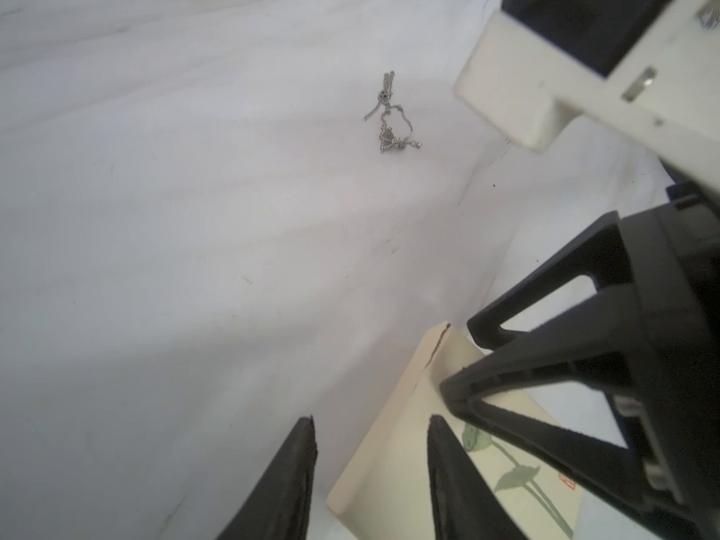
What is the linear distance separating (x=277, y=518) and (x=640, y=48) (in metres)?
0.11

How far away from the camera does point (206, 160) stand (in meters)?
0.19

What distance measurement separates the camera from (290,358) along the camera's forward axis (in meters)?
0.16

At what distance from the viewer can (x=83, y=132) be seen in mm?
181

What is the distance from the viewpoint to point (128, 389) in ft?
0.45

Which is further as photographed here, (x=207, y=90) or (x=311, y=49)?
(x=311, y=49)

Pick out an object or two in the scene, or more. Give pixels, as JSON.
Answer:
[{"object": "necklace", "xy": [392, 116]}]

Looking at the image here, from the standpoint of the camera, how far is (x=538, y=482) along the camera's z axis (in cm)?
15.2

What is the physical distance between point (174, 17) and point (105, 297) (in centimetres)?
21.5

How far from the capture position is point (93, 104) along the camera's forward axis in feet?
0.62

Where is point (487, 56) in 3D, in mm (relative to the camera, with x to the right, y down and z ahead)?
(28, -44, 65)

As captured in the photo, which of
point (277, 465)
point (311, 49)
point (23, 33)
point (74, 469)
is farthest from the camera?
point (311, 49)

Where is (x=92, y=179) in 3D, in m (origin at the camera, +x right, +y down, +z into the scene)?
(-0.145, -0.046, 0.171)

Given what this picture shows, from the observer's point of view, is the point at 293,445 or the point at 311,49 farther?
the point at 311,49

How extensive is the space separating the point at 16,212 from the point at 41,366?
0.08 meters

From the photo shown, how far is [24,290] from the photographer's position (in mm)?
143

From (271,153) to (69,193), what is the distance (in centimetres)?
10.8

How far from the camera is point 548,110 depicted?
6.1 cm
